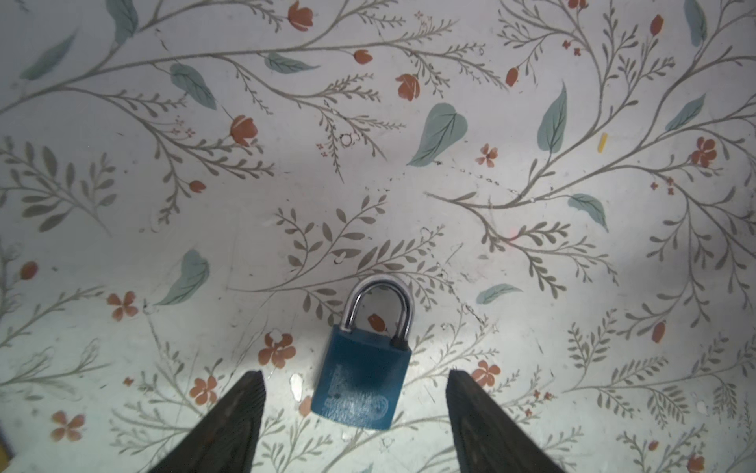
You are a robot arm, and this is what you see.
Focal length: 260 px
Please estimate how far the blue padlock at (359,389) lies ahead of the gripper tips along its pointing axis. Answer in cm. 1.2
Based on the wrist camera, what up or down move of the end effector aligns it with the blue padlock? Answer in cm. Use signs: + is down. 1.9
